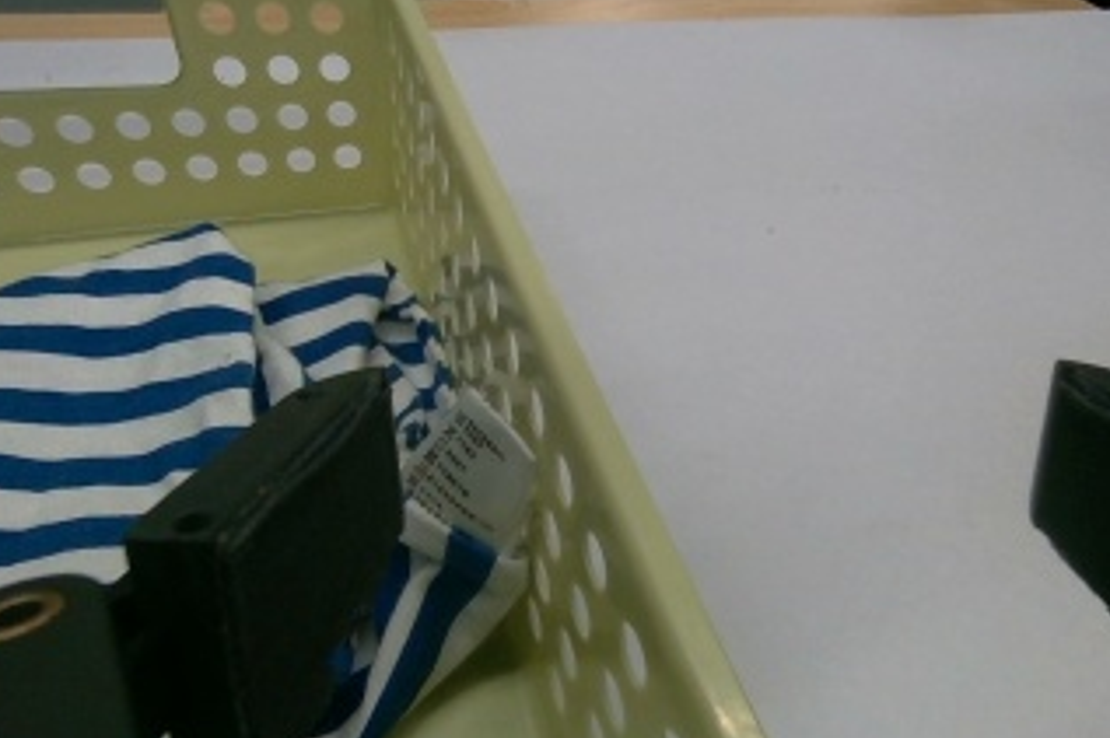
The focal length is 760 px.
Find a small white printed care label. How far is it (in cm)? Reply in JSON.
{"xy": [470, 470], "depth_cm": 14.1}
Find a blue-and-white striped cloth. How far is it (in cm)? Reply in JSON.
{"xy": [78, 379], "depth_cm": 17.7}
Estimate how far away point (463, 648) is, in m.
0.152
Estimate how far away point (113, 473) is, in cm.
16.2
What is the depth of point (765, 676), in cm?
17.5
